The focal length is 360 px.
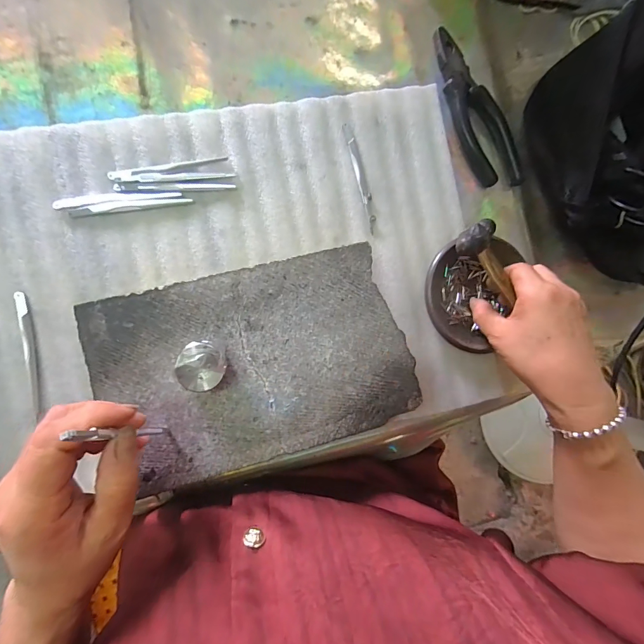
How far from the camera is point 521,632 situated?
17.6 centimetres

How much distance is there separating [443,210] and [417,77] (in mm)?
138

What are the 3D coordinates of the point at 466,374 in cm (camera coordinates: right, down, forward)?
(14.5, 5.3, 35.6)

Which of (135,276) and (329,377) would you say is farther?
(135,276)

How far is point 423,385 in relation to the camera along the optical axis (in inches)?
13.94

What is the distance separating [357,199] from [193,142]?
0.520 feet

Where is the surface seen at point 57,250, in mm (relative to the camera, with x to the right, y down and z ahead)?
(-227, -61, 304)

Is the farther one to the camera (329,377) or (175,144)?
(175,144)

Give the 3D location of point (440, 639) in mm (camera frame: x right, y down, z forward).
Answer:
(57, 152, 170)

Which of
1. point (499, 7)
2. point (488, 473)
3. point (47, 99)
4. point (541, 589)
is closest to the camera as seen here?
point (541, 589)

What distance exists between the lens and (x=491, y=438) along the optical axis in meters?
0.931

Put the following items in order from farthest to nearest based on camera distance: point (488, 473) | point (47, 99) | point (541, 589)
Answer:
point (488, 473), point (47, 99), point (541, 589)

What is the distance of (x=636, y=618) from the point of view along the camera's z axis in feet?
0.722

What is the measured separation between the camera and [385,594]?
0.627ft

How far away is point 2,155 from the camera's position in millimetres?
299

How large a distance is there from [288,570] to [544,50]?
22.16 inches

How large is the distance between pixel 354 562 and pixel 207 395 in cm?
15.0

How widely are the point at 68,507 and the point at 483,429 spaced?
0.961 meters

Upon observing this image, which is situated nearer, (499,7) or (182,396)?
(182,396)

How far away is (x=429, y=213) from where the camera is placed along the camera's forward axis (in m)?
0.356

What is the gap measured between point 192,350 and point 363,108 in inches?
11.07

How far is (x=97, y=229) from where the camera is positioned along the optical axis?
1.015 feet

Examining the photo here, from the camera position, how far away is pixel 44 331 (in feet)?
1.000
